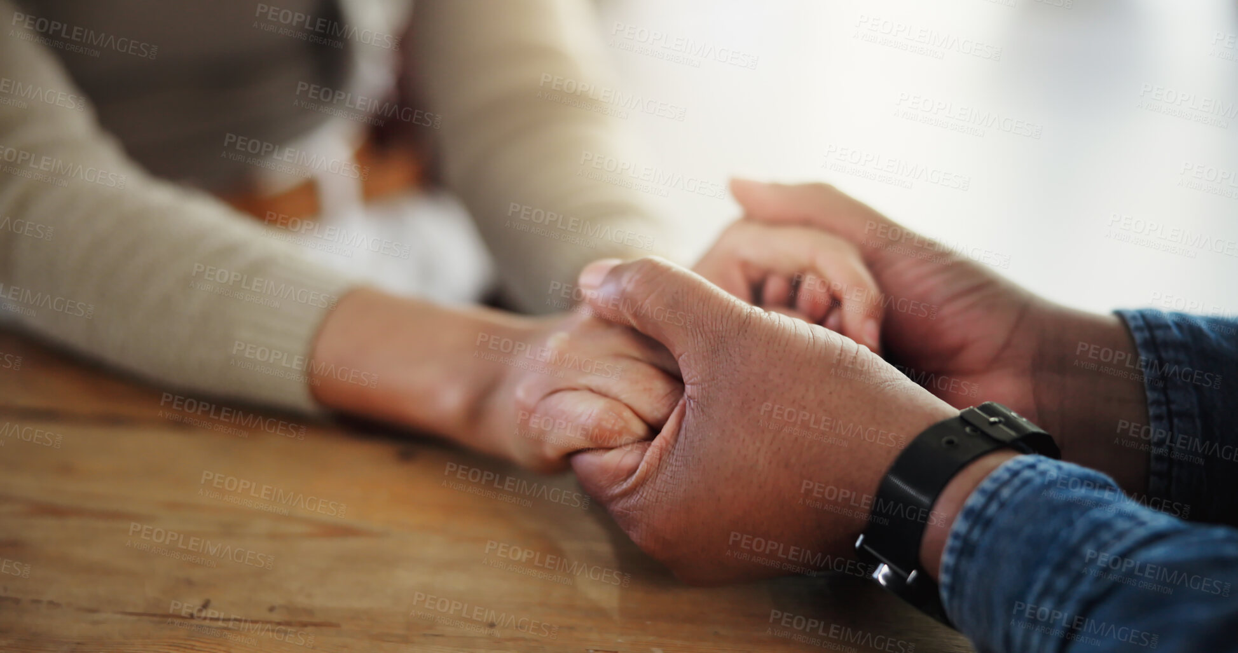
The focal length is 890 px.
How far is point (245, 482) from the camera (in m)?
0.375
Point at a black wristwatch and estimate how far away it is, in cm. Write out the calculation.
Location: (925, 488)
Endpoints: (873, 578), (999, 404)
Span in pixels = sqrt((999 - 873)^2 + (578 - 404)^2) = 215 px
Actual span ≈ 6.8 cm
Depth = focal length * actual span / span in pixels = 890 * 6.8 / 215 = 28.1 cm
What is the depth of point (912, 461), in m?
0.279
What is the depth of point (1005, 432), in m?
0.278
